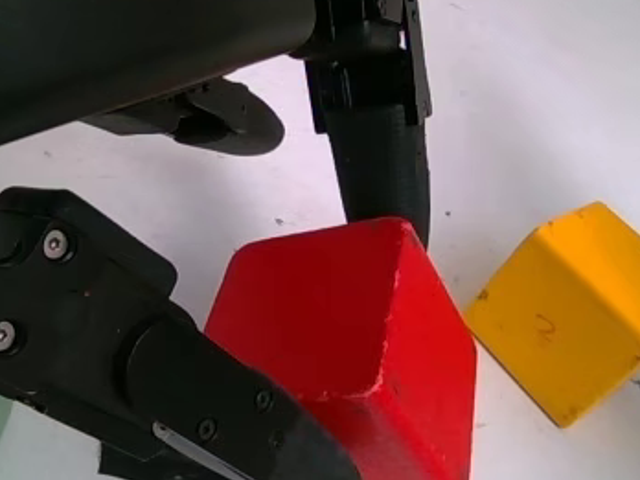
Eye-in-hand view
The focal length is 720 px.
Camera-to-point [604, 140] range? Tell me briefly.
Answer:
Along the camera's viewing axis, point [604, 140] is 42.5 centimeters out.
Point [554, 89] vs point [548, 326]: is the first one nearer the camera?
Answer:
No.
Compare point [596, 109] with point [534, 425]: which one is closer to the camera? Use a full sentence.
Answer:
The nearer to the camera, of point [596, 109] and point [534, 425], is point [534, 425].
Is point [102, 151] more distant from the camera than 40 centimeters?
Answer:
No.
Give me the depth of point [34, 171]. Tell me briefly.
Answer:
By my estimate, point [34, 171] is 22.4 centimeters from the camera.
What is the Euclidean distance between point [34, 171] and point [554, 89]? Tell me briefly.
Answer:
The straight-line distance between point [34, 171] and point [554, 89] is 32.5 centimeters.
